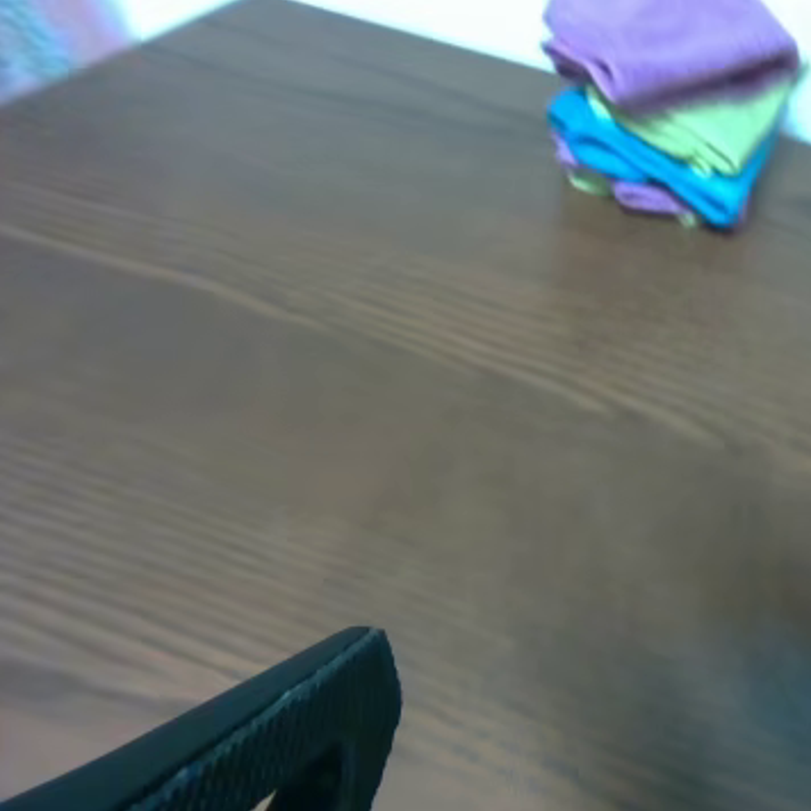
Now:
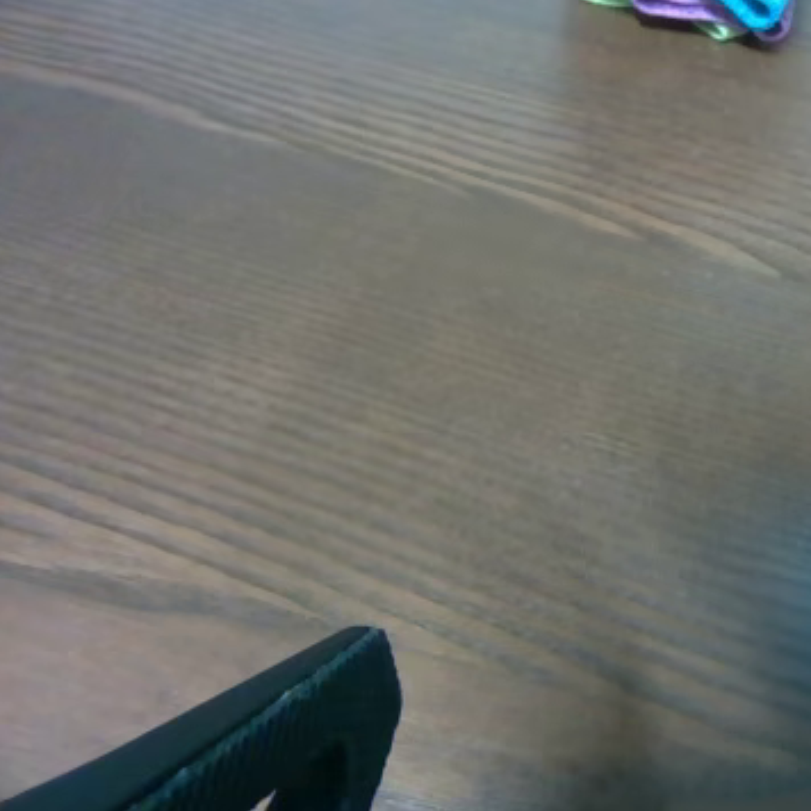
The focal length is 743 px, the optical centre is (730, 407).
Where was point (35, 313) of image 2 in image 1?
[138, 483]
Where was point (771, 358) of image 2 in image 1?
[717, 520]
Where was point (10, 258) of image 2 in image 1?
[117, 435]
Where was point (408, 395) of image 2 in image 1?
[432, 554]
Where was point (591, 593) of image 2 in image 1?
[572, 719]
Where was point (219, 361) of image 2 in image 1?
[283, 524]
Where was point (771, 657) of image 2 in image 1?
[707, 770]
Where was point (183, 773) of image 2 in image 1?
on the gripper
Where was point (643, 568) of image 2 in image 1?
[612, 699]
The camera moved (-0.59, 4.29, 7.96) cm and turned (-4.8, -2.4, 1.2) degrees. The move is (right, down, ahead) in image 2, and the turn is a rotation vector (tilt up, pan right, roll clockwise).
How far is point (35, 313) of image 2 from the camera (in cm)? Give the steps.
In image 1: (138, 483)
Lens distortion: too large to triangulate
Estimated depth ≈ 24.8 cm
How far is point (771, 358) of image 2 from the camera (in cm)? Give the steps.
In image 1: (717, 520)
Lens distortion: small
With the camera's turn undone = (717, 520) rotated by (4.8, 2.4, -1.2) degrees = (750, 457)
Disparity in y = 457 − 358 = 99 px
Pixels from centre = 457 − 407 = 50 px
Depth = (focal length × move down − pixels from centre × move ahead) / disparity = (743 × 4.29 − 50 × 7.96) / 99 = (3187.47 − 398) / 99 = 2789.47 / 99 = 28.2 cm
